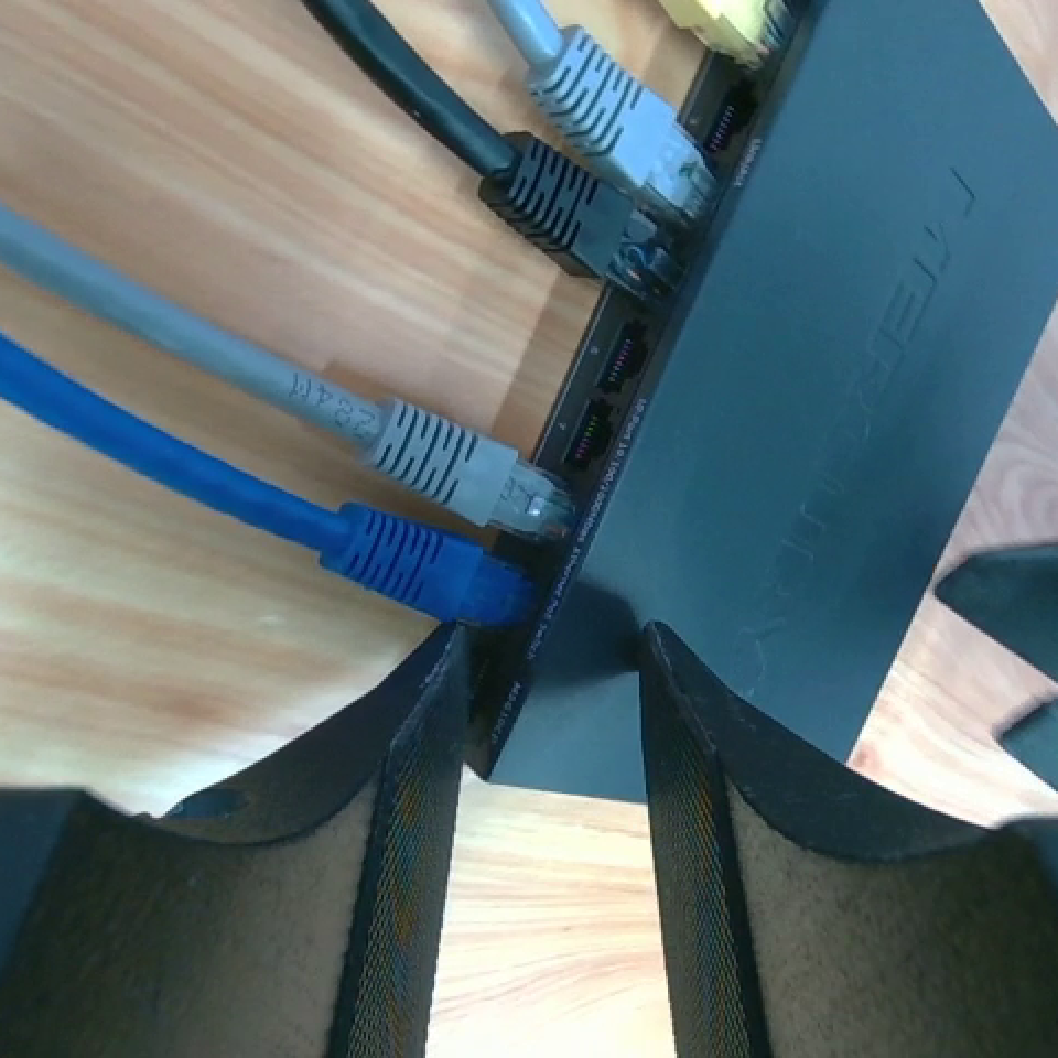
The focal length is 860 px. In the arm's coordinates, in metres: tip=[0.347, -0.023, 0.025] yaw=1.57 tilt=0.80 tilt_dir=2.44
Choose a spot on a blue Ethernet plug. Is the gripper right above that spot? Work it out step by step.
Blue Ethernet plug: pixel (417, 556)
Going straight down, the gripper lands at: (552, 653)
Error right in the picture ≈ -0.025 m
Error up in the picture ≈ 0.022 m
Picture right, in the arm's axes = (cos(yaw), sin(yaw)) = (cos(1.57), sin(1.57)) = (0.001, 1.000)
Picture up, in the arm's axes = (-sin(yaw), cos(yaw)) = (-1.000, 0.001)
Move = error right × picture right + error up × picture up = -0.025 × (0.001, 1.000) + 0.022 × (-1.000, 0.001) = (-0.022, -0.025) m
New position = tip + move = (0.347, -0.023) + (-0.022, -0.025) = (0.325, -0.048) m
Length of the move = √((-0.022)² + (-0.025)²) = 0.033 m
Lined up (within 0.02 m)? 0.033 ≥ 0.02, so no
